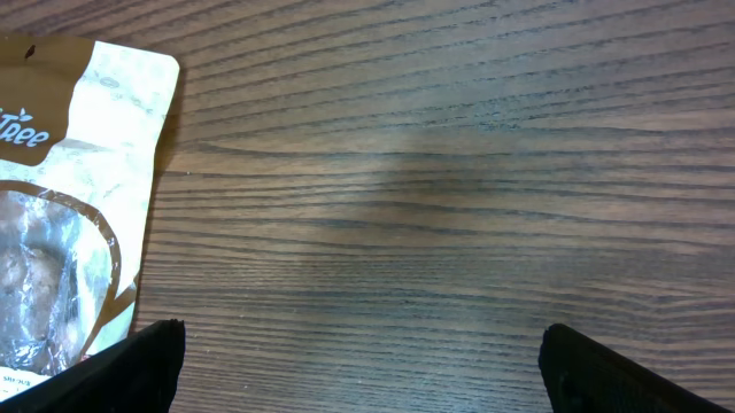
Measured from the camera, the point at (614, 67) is 6 in away.
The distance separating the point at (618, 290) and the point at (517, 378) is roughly 2 in.
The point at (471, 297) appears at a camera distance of 6 in.
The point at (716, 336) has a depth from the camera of 6 in.
